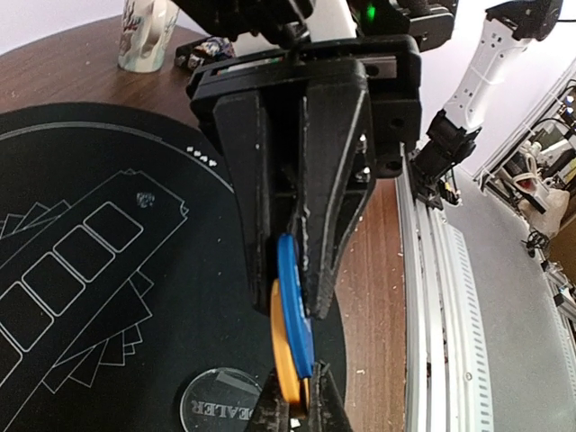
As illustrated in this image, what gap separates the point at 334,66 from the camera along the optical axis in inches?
3.84

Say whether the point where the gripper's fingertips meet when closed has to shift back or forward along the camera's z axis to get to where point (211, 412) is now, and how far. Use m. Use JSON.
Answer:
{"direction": "forward", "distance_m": 0.072}

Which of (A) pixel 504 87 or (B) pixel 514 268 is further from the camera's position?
(A) pixel 504 87

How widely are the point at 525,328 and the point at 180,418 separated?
0.528m

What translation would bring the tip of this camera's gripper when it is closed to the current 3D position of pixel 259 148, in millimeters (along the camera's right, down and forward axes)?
(-13, -78, 5)

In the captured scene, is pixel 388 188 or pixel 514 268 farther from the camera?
pixel 514 268

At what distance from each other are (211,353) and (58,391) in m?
0.112

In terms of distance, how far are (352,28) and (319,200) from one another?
0.074 metres

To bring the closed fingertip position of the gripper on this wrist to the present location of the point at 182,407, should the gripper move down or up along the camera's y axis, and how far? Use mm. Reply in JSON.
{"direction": "down", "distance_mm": 65}

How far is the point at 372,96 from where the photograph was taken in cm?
11.3

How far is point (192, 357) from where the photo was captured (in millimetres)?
188

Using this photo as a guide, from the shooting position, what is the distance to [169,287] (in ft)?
0.699

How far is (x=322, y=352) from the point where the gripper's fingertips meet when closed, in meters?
0.152

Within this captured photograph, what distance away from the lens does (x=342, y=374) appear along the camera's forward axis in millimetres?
228

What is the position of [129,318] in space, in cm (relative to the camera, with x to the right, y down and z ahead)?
(-11.7, 6.5, 18.4)

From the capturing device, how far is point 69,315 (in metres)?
0.162

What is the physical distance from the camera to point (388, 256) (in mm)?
358

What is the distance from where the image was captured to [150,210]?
248 millimetres

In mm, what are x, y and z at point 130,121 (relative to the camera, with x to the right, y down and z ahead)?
(-195, -122, 306)

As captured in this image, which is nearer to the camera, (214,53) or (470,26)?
(214,53)

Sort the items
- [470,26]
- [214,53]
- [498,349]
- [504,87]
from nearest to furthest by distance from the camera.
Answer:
[498,349], [214,53], [470,26], [504,87]

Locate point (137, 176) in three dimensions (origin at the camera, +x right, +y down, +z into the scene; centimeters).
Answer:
(-15.4, -4.7, 26.3)

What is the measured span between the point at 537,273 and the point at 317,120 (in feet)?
2.565

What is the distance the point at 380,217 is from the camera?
0.403m

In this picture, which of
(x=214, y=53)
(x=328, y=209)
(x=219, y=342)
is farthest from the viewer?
(x=214, y=53)

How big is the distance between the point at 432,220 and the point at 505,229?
0.336 meters

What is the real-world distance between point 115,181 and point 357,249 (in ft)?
0.870
